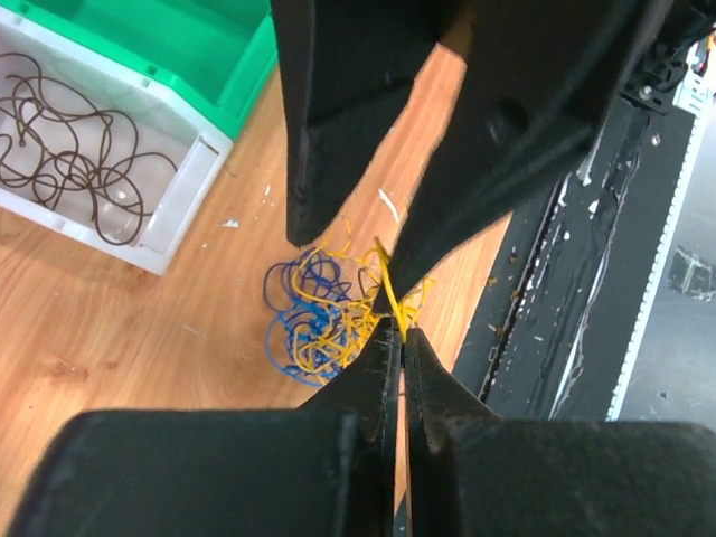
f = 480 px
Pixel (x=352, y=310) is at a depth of 41.5 cm.
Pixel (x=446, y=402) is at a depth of 8.5 cm.
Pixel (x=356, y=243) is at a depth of 43.0 cm.
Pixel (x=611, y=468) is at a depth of 3.1 cm.
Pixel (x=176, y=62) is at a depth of 43.3 cm.
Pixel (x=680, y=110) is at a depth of 48.7 cm.
